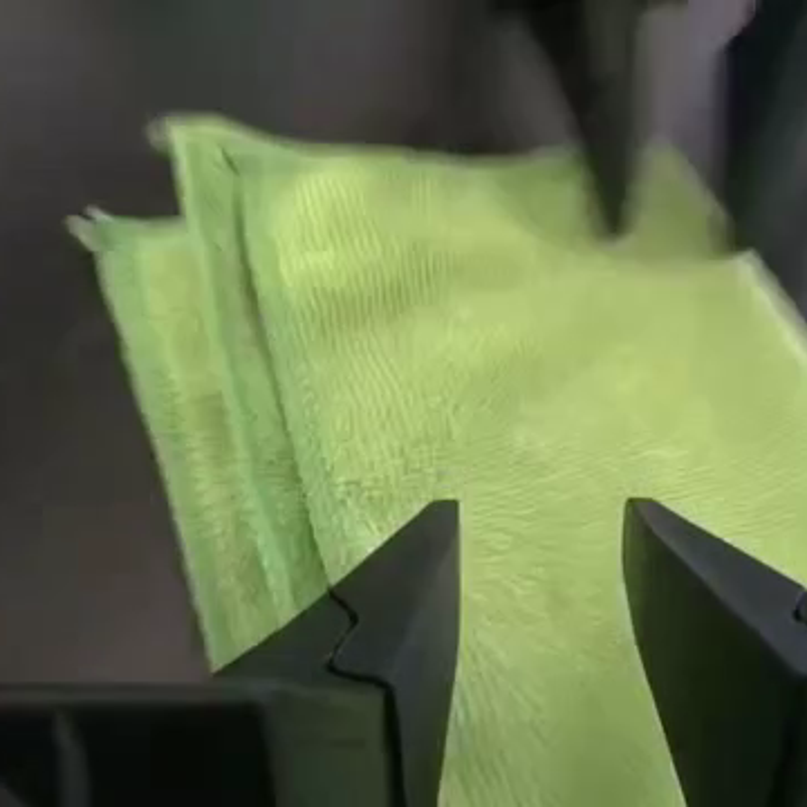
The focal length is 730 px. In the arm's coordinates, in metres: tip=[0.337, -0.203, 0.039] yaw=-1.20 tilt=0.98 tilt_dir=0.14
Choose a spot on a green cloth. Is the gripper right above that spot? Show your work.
Green cloth: at (406, 348)
Where the gripper would land: (462, 620)
Error right in the image ≈ -0.014 m
Error up in the image ≈ 0.066 m
Image right, in the arm's axes = (cos(yaw), sin(yaw)) = (cos(-1.20), sin(-1.20)) = (0.362, -0.932)
Image up, in the arm's axes = (-sin(yaw), cos(yaw)) = (0.932, 0.362)
Move = error right · image right + error up · image up = -0.014 · (0.362, -0.932) + 0.066 · (0.932, 0.362) = (0.056, 0.037) m
New position = tip + move = (0.337, -0.203) + (0.056, 0.037) = (0.393, -0.166) m
Distance to move = √(0.056² + 0.037²) = 0.067 m
Lined up (within 0.02 m)? 0.067 ≥ 0.02, so no
